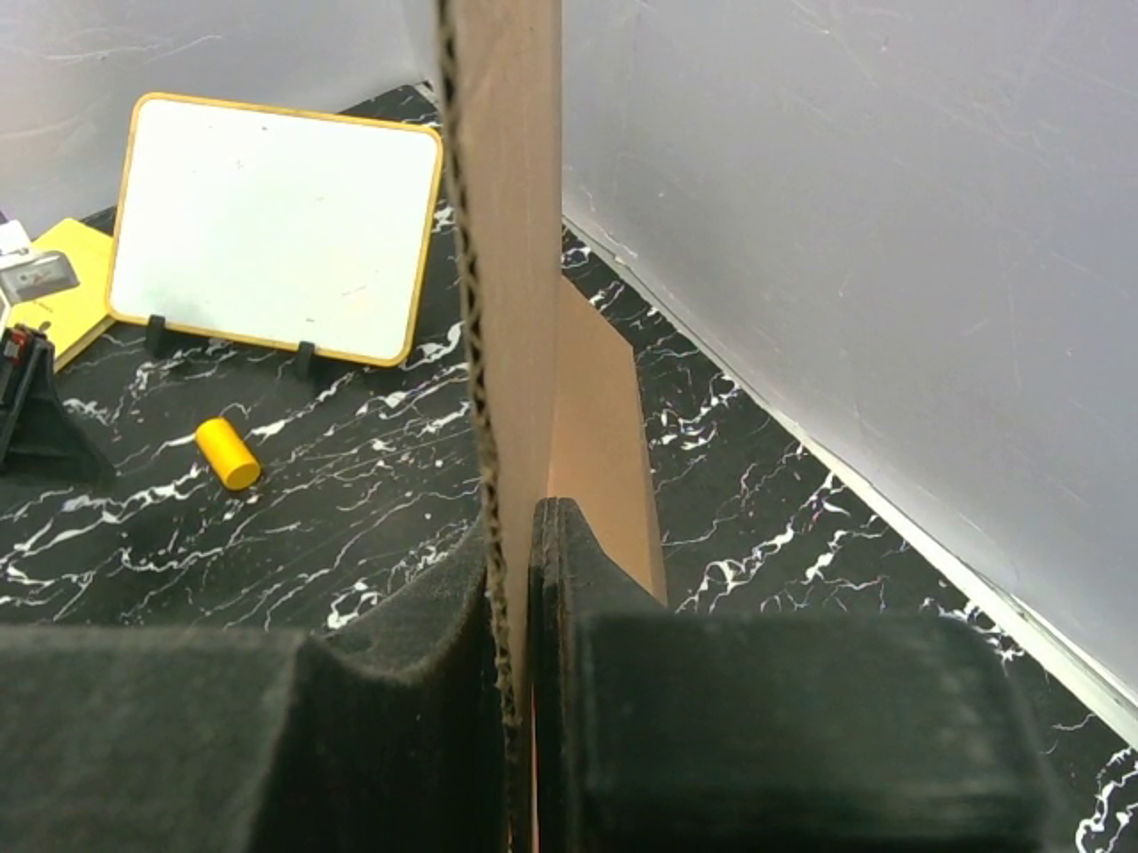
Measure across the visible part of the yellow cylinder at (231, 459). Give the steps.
Physical size ≈ 6.5 cm
Edge pixels: (206, 421), (248, 484)
Apparent size = √((248 - 206)² + (484 - 421)²) = 76 px
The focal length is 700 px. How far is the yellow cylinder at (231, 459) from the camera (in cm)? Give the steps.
Distance from the camera = focal length × physical size / apparent size = 700 × 6.5 / 76 = 59.9 cm
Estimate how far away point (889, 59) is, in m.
0.399
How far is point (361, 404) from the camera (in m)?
0.619
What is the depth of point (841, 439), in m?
0.582
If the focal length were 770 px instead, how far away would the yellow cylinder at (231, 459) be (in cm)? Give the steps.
Distance from the camera = focal length × physical size / apparent size = 770 × 6.5 / 76 = 65.9 cm
